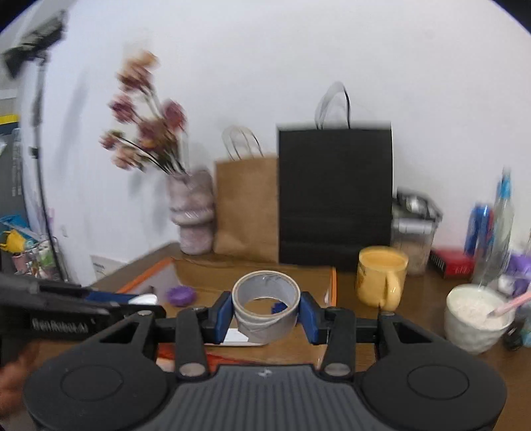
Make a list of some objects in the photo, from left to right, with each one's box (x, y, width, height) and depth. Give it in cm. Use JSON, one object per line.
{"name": "purple tape roll", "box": [167, 285, 30, 22], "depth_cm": 43.1}
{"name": "marbled ceramic vase", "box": [167, 169, 48, 86], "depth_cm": 63.2}
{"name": "brown paper bag", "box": [214, 141, 64, 122], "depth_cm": 62.4}
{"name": "black paper bag", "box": [278, 127, 115, 144], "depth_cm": 48.7}
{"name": "yellow mug", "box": [356, 246, 52, 65], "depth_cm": 37.4}
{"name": "clear plastic container", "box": [391, 218, 47, 57], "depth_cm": 45.8}
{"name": "red box", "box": [429, 248, 45, 31], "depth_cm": 43.8}

